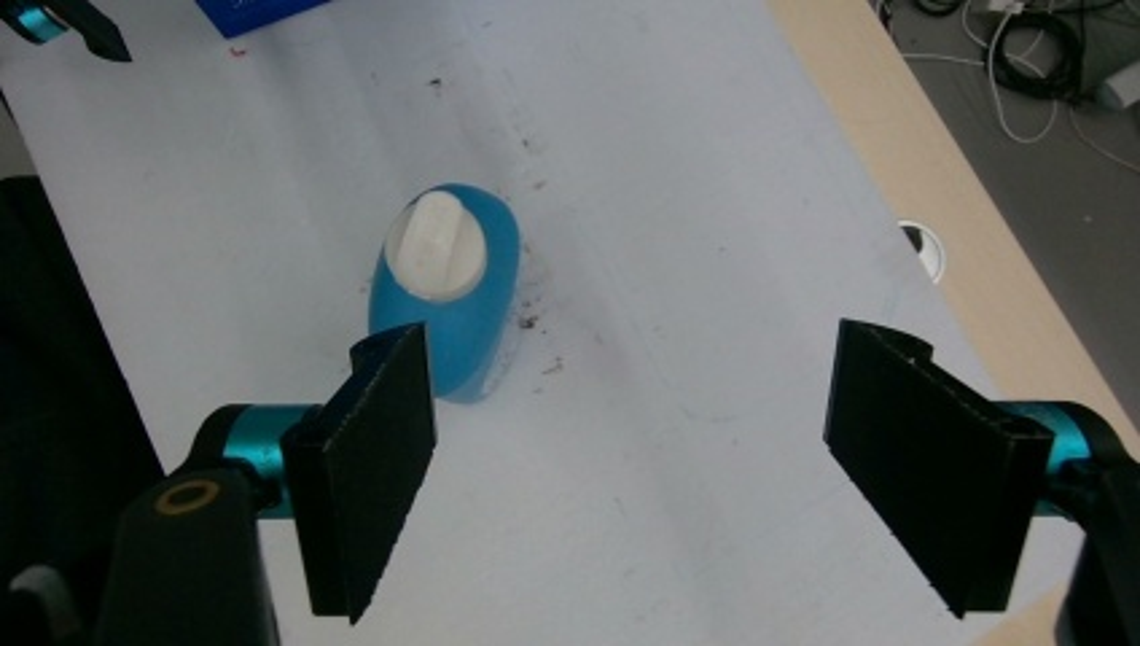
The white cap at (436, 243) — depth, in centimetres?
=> 18.6 cm.
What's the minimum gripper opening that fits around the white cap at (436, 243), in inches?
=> Close to 1.3 in.
